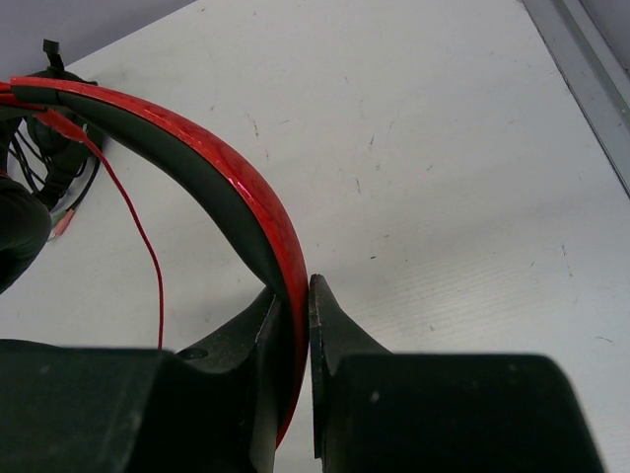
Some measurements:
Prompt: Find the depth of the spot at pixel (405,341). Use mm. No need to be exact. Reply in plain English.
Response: The camera is separated from the spot at pixel (405,341) by 299 mm.

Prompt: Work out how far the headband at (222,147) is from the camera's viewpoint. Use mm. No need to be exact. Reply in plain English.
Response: The camera sees the headband at (222,147) at a depth of 116 mm.

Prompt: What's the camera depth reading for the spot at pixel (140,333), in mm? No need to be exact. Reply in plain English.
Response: The spot at pixel (140,333) sits 382 mm from the camera.

